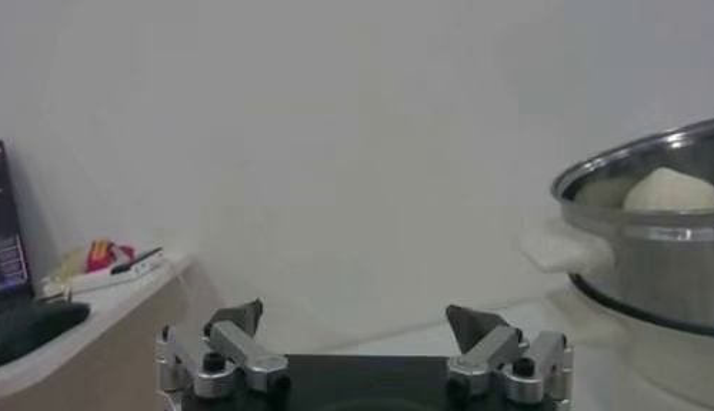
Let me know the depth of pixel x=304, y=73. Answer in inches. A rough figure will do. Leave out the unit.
26
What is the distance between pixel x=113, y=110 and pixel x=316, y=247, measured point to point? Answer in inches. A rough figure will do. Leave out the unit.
14
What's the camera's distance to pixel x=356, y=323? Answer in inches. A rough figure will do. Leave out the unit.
28
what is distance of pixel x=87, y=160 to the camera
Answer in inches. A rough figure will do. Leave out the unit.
28
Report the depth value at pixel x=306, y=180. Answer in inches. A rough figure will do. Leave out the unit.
27
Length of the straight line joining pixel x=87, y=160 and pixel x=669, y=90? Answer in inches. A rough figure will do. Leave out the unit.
32
